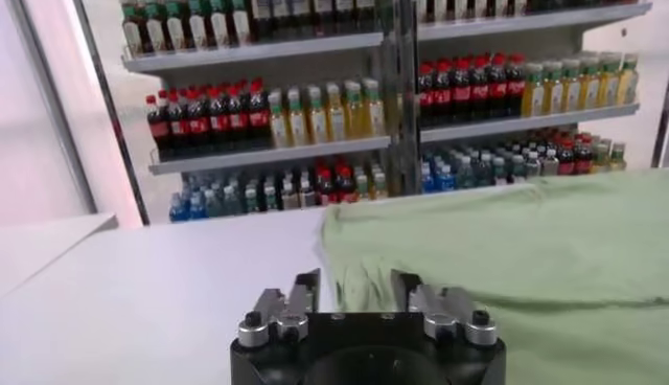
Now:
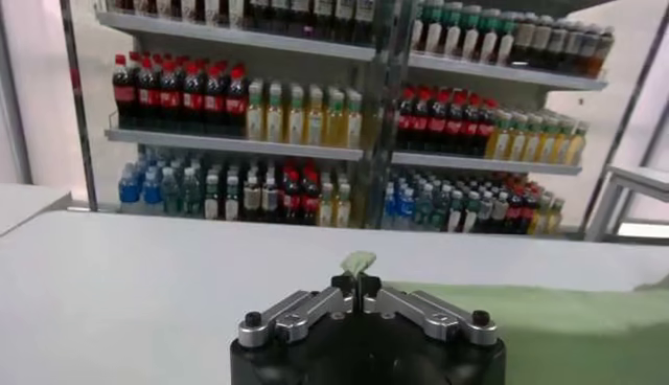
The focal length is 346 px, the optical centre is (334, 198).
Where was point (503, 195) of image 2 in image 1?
[551, 152]
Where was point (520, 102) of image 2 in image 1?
[551, 50]
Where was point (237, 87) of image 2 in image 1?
[257, 100]
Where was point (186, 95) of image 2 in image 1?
[213, 119]
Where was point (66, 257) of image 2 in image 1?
[111, 268]
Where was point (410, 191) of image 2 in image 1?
[447, 168]
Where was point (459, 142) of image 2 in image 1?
[490, 107]
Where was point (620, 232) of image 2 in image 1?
out of view
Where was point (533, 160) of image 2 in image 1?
[578, 108]
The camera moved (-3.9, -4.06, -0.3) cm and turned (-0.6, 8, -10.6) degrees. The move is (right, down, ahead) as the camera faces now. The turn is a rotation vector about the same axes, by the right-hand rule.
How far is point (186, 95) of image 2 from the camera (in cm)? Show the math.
Same point in image 1: (213, 119)
Lens distortion: small
Corrected for the turn = (213, 119) rotated by (0.6, -8, 10.6) degrees = (174, 84)
Shift in x = 174 - 186 = -12 px
Pixels from centre = 174 - 334 = -160 px
Depth = (focal length * move right - pixels from centre * move ahead) / shift = (346 * (-3.9) - (-160) * (-0.3)) / (-12) = (-1349.4 - 48) / (-12) = -1397.4 / (-12) = 116.5 cm
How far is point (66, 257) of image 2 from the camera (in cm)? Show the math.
Same point in image 1: (111, 268)
Lens distortion: small
Corrected for the turn = (111, 268) rotated by (0.6, -8, 10.6) degrees = (26, 220)
Shift in x = 26 - 66 = -40 px
Pixels from centre = 26 - 334 = -308 px
Depth = (focal length * move right - pixels from centre * move ahead) / shift = (346 * (-3.9) - (-308) * (-0.3)) / (-40) = (-1349.4 - 92.4) / (-40) = -1441.8 / (-40) = 36.0 cm
